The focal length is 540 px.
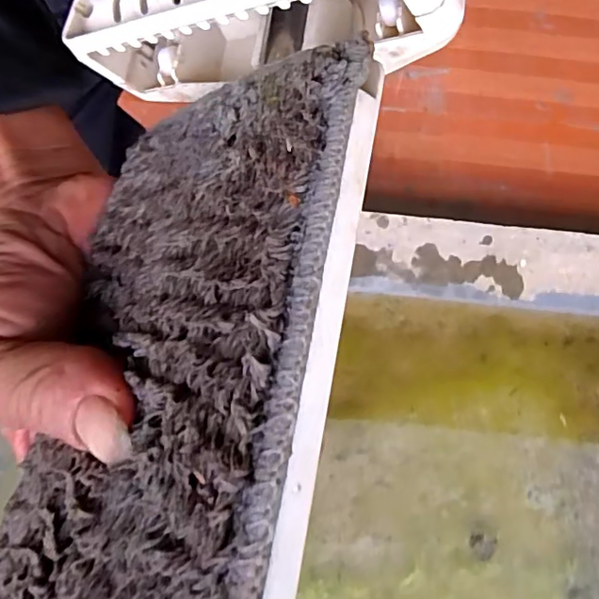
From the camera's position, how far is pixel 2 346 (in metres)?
0.172

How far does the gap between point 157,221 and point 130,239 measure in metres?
0.015

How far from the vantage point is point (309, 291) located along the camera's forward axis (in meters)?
0.115

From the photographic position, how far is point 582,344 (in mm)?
1096

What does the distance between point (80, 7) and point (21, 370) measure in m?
0.140

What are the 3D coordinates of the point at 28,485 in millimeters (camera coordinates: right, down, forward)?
(-76, 50, 190)

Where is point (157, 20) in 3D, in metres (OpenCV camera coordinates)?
(-0.049, -0.099, 0.185)

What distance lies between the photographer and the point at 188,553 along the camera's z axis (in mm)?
120

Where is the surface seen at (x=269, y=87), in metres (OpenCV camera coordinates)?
(-0.008, -0.060, 0.146)

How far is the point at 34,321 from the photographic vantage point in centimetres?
18.0

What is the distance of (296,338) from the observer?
0.375ft

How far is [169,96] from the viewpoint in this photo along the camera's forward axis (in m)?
0.225

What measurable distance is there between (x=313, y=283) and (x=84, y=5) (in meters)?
0.172

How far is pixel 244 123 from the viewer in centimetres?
15.1

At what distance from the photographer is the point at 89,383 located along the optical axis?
0.516ft
